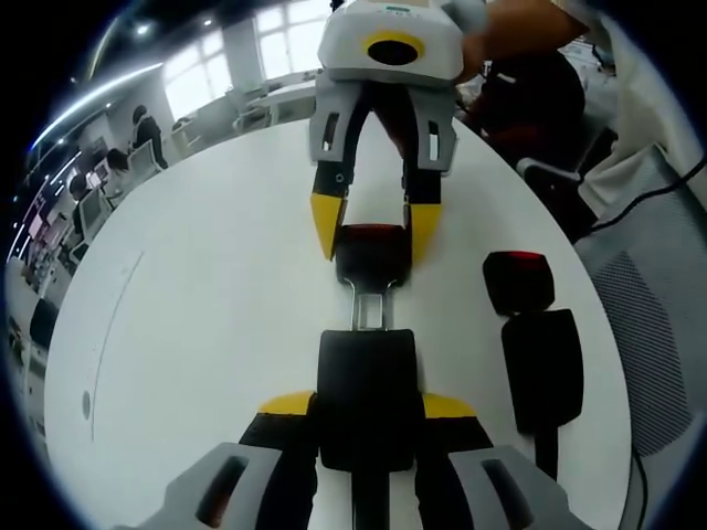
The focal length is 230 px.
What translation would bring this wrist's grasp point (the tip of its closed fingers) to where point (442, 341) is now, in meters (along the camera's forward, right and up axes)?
(0.027, 0.047, 0.020)

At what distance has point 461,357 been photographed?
5.34 inches

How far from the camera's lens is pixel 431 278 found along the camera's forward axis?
0.566ft

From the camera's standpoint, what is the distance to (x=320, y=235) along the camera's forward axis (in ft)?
0.53

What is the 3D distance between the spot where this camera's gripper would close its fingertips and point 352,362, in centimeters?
2.4

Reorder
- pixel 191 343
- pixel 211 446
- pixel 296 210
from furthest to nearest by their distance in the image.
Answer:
pixel 296 210 > pixel 191 343 > pixel 211 446

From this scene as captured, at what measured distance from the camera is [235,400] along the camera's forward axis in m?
0.12

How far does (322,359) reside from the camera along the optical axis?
4.31 inches

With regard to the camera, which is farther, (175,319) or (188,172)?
(188,172)

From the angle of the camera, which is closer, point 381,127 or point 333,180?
point 333,180

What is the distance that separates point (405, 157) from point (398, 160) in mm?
172

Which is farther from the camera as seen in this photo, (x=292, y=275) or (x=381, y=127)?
(x=381, y=127)

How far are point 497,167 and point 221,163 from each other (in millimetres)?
516

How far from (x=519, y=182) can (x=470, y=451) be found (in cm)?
33.7

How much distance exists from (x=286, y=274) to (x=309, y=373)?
85mm

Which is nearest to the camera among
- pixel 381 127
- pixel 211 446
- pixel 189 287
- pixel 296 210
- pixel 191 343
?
pixel 211 446

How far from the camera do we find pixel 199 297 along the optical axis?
0.18m

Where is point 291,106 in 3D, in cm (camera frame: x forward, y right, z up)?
(170.6, -70.6, 168.5)

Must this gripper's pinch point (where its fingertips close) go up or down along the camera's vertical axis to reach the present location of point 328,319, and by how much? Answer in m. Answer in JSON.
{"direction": "up", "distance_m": 0.033}

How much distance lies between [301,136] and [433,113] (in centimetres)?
38.6

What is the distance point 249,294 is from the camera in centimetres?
17.5

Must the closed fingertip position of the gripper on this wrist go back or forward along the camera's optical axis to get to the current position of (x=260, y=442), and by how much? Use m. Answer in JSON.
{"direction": "back", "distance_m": 0.056}

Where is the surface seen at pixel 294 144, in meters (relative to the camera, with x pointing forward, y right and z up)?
(0.374, -0.133, 0.261)

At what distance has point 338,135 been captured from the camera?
0.13 metres

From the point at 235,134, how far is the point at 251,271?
2.37m

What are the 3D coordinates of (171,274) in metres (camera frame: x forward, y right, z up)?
(0.197, -0.216, 0.008)

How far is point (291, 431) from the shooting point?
0.227 feet
